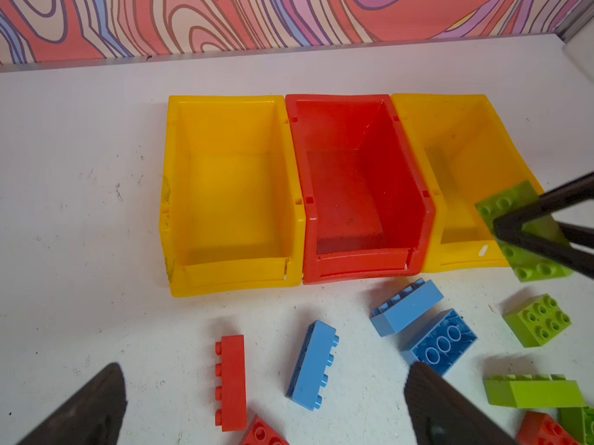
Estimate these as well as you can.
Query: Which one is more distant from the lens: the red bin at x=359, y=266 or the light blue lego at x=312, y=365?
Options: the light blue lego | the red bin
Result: the red bin
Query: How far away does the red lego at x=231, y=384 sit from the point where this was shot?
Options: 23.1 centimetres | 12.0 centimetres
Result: 23.1 centimetres
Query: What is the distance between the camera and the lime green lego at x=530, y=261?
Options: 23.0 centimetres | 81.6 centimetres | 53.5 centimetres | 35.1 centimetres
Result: 23.0 centimetres
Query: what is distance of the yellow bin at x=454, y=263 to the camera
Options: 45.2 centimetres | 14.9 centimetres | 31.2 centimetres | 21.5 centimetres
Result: 31.2 centimetres
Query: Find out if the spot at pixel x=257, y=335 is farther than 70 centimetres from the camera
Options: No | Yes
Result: No
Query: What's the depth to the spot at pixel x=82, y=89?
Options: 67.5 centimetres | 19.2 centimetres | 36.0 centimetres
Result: 36.0 centimetres
